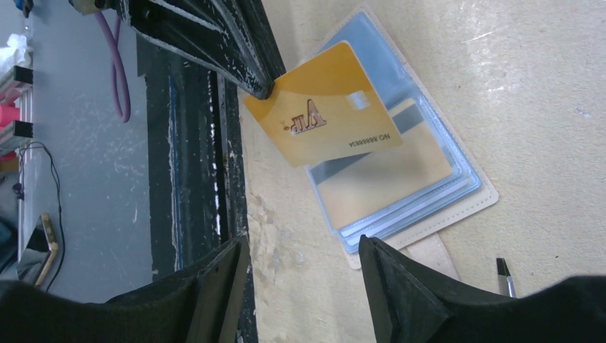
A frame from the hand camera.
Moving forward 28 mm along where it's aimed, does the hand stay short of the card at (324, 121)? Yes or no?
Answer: yes
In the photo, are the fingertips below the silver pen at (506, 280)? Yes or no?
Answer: no
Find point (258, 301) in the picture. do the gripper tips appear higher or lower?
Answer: higher
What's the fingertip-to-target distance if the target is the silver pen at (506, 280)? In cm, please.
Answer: roughly 11.3 cm
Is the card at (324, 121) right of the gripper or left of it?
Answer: right
